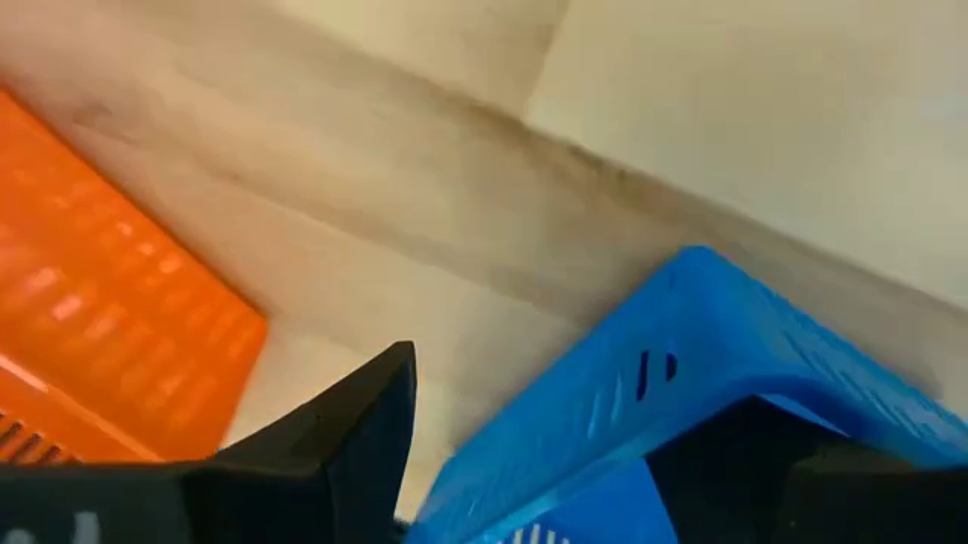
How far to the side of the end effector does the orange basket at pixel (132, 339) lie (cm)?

It's 9.5 centimeters to the left.

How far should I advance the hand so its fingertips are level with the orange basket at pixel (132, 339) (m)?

0.009 meters.

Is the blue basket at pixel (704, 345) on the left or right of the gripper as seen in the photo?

For the blue basket at pixel (704, 345), it's right.

